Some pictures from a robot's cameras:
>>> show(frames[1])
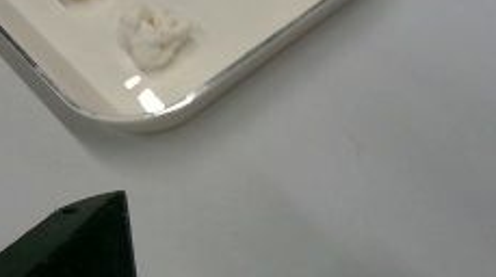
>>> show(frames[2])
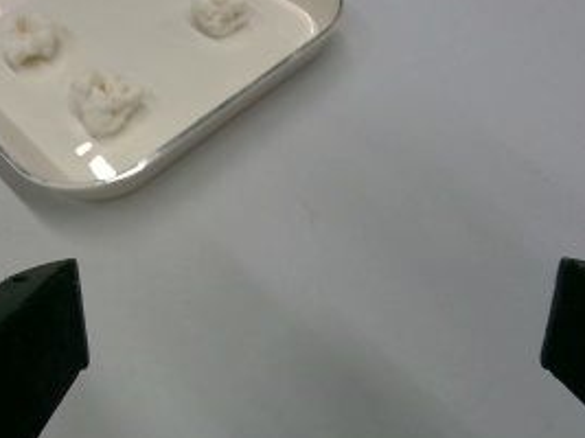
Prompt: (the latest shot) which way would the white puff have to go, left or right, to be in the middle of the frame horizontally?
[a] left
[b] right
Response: [b]

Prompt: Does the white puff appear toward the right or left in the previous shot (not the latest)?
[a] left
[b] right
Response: [a]

